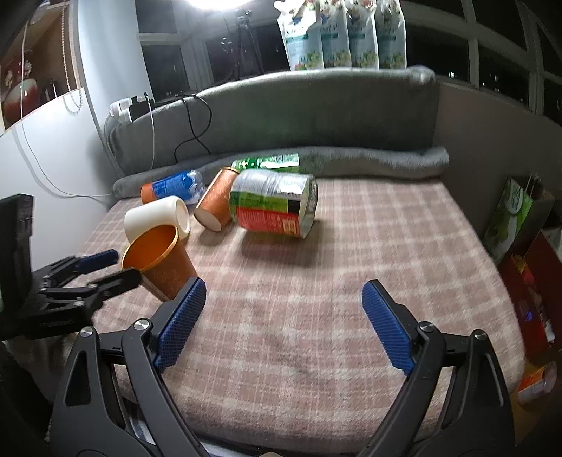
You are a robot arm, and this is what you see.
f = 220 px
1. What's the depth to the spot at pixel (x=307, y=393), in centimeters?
I'd say 13.7 cm.
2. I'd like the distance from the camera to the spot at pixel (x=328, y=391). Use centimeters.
The spot at pixel (x=328, y=391) sits about 13.4 cm away.
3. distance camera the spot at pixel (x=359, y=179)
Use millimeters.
Looks like 369 mm.
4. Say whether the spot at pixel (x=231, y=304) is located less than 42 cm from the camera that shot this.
Yes
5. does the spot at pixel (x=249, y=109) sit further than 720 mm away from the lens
No
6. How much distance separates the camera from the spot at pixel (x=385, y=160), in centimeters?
I'd estimate 33.5 cm.
